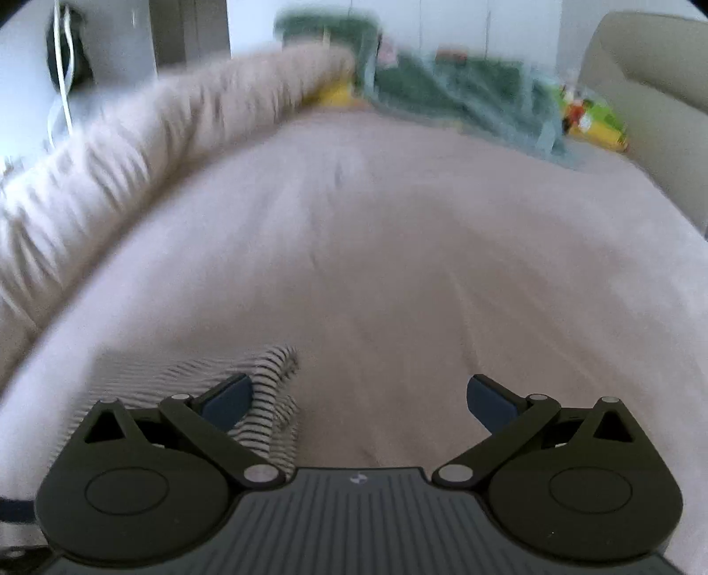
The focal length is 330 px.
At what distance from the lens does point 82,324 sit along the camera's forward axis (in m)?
0.252

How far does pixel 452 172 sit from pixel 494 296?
0.793 feet

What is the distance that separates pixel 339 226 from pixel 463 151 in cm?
30.2

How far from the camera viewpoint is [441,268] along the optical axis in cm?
29.9

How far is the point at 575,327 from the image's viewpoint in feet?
0.825

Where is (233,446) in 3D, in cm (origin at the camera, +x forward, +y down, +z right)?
(6.5, 3.2, -2.8)

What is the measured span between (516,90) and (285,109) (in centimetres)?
54.3

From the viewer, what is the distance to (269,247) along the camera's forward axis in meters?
0.323

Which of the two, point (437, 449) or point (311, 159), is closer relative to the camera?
point (437, 449)

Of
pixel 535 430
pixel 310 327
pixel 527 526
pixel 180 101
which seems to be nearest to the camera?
pixel 527 526

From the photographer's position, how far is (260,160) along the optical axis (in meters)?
0.472

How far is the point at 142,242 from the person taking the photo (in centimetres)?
33.9

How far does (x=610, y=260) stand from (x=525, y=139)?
0.371m

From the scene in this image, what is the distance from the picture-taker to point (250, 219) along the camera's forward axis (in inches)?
14.12

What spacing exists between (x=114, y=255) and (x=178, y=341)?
0.193m

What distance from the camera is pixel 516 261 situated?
1.010 feet

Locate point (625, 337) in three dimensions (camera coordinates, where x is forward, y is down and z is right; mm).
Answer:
(241, 31, 251)

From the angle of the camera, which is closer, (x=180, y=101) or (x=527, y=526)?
(x=527, y=526)

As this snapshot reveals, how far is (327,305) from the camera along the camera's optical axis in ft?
0.889

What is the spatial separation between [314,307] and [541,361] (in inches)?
7.43

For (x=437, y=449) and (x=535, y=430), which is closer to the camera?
(x=535, y=430)

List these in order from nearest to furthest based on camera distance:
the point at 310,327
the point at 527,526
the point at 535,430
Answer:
the point at 527,526, the point at 535,430, the point at 310,327

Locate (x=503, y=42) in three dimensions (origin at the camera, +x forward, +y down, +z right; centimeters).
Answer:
(126.1, -143.5, 77.2)
